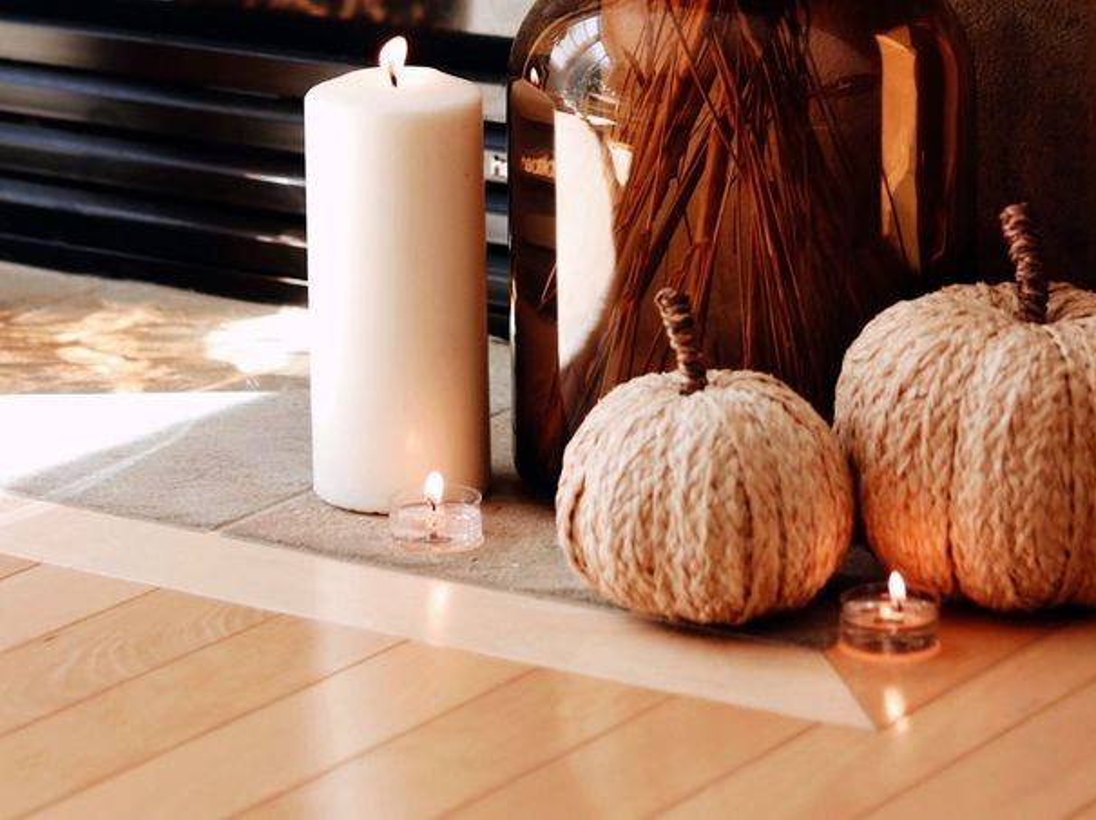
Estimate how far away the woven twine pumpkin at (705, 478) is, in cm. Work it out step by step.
Endpoints: (773, 377), (629, 613)
Physical size ≈ 11.0 cm
Size in the image = √((773 - 629)² + (613 - 377)²) = 276 px
Focal length ≈ 4770 px
Depth = focal length × physical size / size in the image = 4770 × 11.0 / 276 = 190.1 cm
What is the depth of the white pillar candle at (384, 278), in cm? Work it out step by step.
Endpoints: (390, 40), (402, 506)
Physical size ≈ 19.9 cm
Size in the image = √((402 - 390)² + (506 - 40)²) = 466 px
Depth = focal length × physical size / size in the image = 4770 × 19.9 / 466 = 203.7 cm
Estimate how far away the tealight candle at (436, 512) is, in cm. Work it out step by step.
Endpoints: (388, 516), (483, 516)
Physical size ≈ 4.0 cm
Size in the image = 483 - 388 = 95 px
Depth = focal length × physical size / size in the image = 4770 × 4.0 / 95 = 200.8 cm
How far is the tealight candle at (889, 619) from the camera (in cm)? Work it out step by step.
Endpoints: (839, 614), (940, 614)
Physical size ≈ 4.0 cm
Size in the image = 940 - 839 = 101 px
Depth = focal length × physical size / size in the image = 4770 × 4.0 / 101 = 188.9 cm
